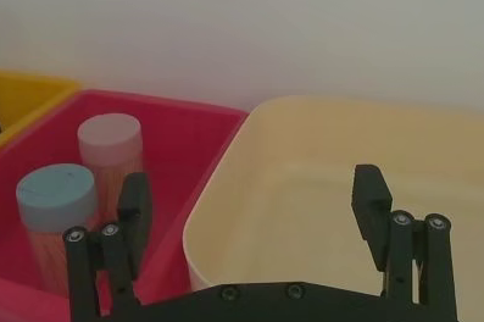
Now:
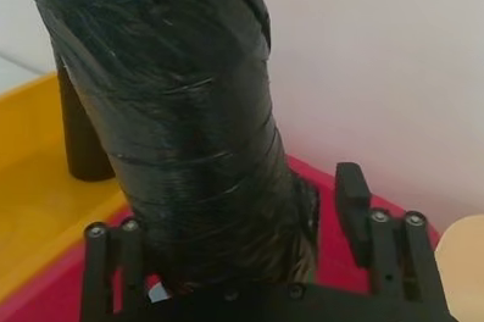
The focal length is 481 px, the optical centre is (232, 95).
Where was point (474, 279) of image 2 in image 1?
[291, 150]
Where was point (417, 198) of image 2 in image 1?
[243, 106]
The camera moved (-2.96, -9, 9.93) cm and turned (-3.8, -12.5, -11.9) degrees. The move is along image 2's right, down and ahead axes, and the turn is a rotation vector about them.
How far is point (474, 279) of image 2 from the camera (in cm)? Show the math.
In image 1: (291, 150)
Lens distortion: small
With the camera's turn undone = (291, 150) rotated by (3.8, 12.5, 11.9) degrees = (391, 143)
Shift in y = 143 - 279 = -136 px
Pixels from centre = 143 - 95 = 48 px
Depth = (focal length * move down - pixels from centre * move ahead) / shift = (481 * (-9) - 48 * 9.93) / (-136) = (-4329 - 476.64) / (-136) = -4805.64 / (-136) = 35.3 cm
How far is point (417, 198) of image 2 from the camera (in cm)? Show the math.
In image 1: (243, 106)
Lens distortion: small
With the camera's turn undone = (243, 106) rotated by (3.8, 12.5, 11.9) degrees = (350, 87)
Shift in y = 87 - 198 = -111 px
Pixels from centre = 87 - 95 = -8 px
Depth = (focal length * move down - pixels from centre * move ahead) / shift = (481 * (-9) - (-8) * 9.93) / (-111) = (-4329 - (-79.44)) / (-111) = -4249.56 / (-111) = 38.3 cm
